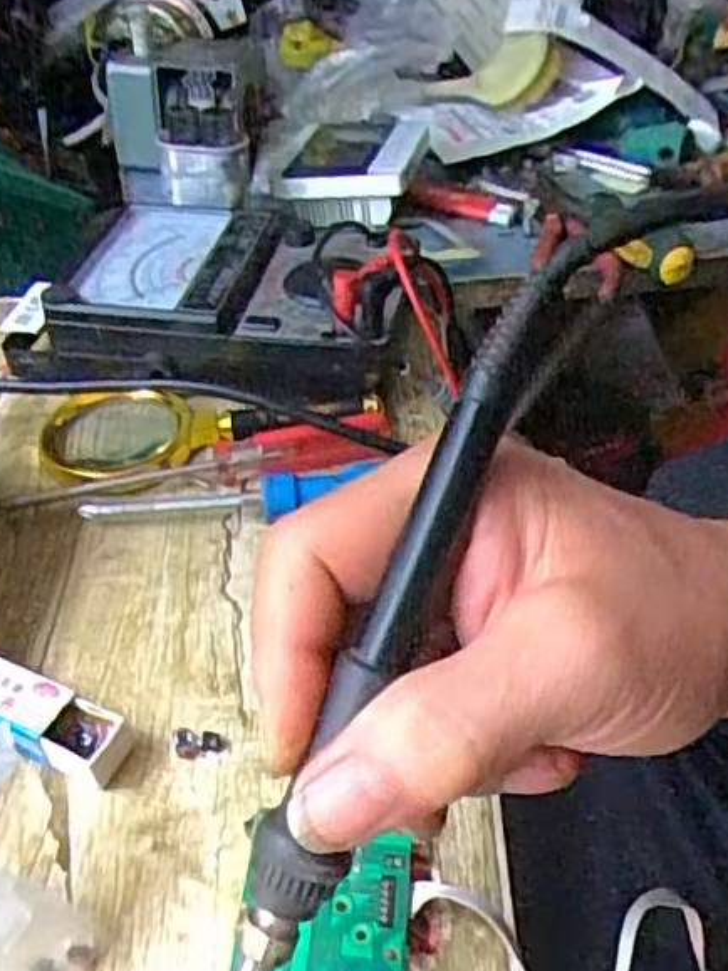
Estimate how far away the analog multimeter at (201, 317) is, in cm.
47.1
